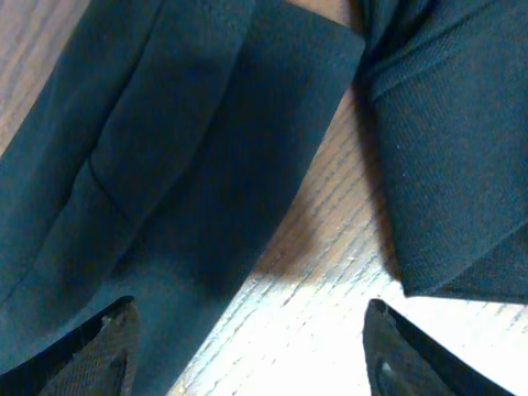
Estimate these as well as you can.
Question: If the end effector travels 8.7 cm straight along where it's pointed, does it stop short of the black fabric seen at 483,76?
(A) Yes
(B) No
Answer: B

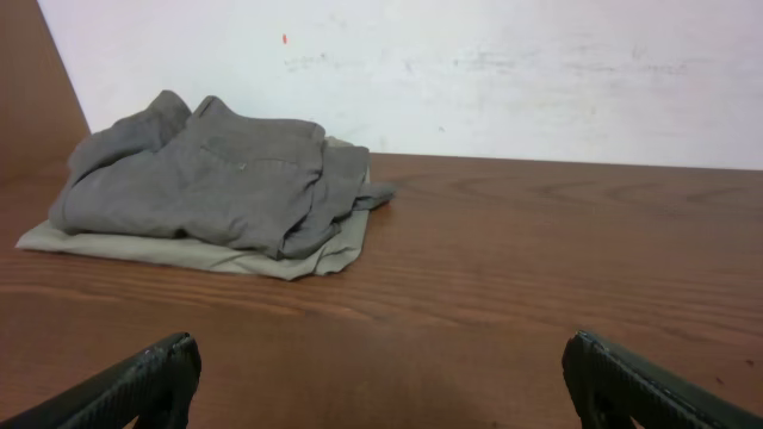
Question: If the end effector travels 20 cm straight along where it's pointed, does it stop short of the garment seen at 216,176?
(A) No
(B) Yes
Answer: B

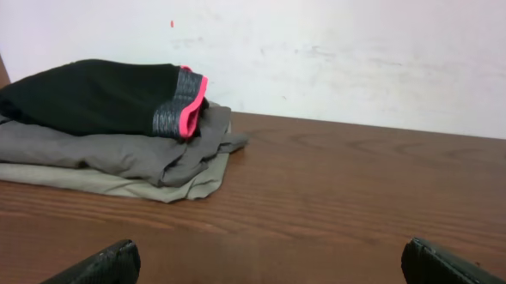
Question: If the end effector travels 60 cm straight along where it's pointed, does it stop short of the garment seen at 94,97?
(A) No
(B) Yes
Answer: A

